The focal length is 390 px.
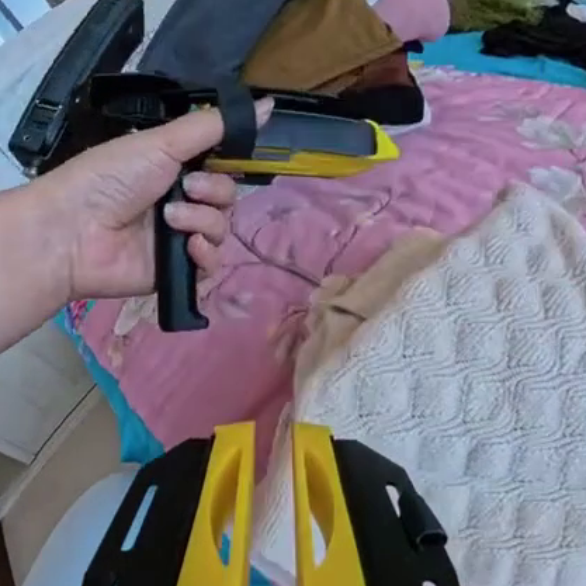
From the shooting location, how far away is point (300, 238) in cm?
45.0

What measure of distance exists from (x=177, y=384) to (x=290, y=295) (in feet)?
0.48

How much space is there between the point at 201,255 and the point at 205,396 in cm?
18.9

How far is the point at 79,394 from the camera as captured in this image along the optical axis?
1.30 m

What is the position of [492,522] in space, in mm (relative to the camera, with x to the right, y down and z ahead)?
(119, 122, 182)

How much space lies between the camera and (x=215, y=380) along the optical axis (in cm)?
36.4

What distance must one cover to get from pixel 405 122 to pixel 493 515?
0.52 m

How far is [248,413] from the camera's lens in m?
0.32

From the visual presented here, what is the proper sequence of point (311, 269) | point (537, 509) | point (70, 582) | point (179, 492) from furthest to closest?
point (311, 269)
point (70, 582)
point (537, 509)
point (179, 492)

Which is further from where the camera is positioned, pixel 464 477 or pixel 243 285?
pixel 243 285

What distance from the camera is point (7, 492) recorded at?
3.834 ft

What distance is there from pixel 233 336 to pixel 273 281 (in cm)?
7.2

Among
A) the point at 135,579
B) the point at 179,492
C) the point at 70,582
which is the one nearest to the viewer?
the point at 135,579

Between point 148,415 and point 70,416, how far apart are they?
117.0cm

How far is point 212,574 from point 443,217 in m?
0.40

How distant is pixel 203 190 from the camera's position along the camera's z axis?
204 mm

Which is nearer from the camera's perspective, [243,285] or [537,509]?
[537,509]

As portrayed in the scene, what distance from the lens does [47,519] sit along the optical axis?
1038 millimetres

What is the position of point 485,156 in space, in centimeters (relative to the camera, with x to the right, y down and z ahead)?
(23.0, -17.9, 45.5)

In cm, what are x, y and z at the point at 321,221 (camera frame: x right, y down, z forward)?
(3.2, -8.3, 45.9)

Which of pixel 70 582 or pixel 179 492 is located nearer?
pixel 179 492

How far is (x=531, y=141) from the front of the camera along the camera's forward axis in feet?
1.48

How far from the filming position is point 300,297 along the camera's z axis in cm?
39.0
